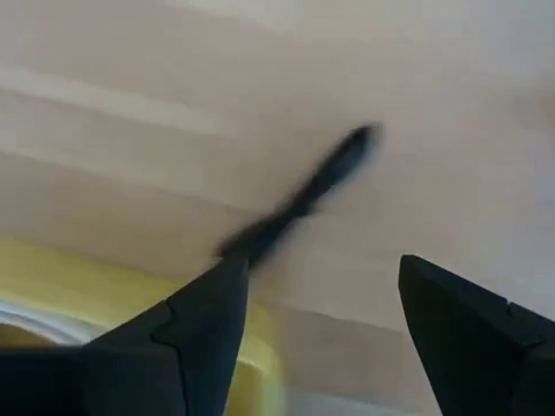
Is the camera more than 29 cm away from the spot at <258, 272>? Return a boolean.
False

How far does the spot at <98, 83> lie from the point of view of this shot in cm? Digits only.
19.9

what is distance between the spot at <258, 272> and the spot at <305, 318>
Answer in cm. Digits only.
3.9

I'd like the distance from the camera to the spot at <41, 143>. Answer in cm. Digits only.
20.6

